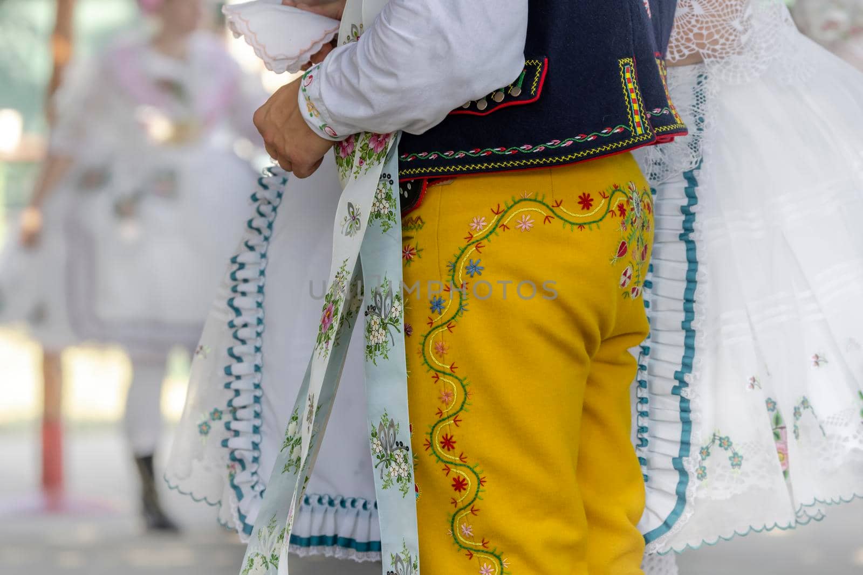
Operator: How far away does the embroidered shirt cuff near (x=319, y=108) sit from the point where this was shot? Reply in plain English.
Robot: The estimated depth of the embroidered shirt cuff near (x=319, y=108) from the camera is 5 feet.
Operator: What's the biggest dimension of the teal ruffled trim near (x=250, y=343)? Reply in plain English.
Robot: At its longest, the teal ruffled trim near (x=250, y=343) measures roughly 2 feet.
